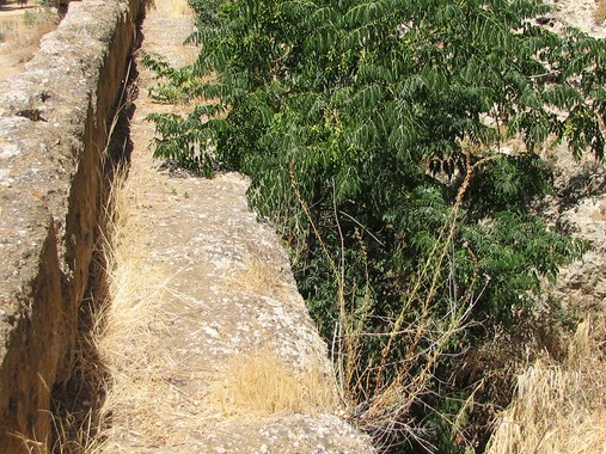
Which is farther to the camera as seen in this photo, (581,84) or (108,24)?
(108,24)

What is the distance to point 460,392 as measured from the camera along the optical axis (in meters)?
4.20

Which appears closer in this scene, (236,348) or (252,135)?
(236,348)

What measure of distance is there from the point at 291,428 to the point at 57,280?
1.07 meters

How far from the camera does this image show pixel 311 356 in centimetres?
340

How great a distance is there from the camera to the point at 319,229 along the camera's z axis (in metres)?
4.90

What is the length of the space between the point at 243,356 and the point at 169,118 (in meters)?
2.88

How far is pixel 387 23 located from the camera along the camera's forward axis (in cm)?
469

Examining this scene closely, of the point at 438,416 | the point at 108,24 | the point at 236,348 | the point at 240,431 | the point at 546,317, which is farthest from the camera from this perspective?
the point at 108,24

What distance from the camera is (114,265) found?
13.4 feet

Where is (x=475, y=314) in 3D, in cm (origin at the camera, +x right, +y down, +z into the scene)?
(103, 53, 443)

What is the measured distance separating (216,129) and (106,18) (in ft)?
8.43

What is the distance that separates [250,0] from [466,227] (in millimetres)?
2596

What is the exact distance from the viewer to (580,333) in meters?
4.64

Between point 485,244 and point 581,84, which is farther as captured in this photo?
point 581,84

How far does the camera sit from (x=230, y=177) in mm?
5568

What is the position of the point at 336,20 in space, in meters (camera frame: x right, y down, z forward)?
(0.22, -1.38, 4.90)

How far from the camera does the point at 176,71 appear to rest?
6641 millimetres

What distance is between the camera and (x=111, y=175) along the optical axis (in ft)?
17.2

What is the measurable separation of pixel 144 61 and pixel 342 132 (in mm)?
3394

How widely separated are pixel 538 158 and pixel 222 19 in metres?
2.87

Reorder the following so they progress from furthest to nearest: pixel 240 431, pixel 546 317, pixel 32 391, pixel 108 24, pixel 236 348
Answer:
pixel 108 24, pixel 546 317, pixel 236 348, pixel 240 431, pixel 32 391

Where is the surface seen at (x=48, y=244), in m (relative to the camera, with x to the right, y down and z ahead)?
(-0.92, 0.06, 2.65)
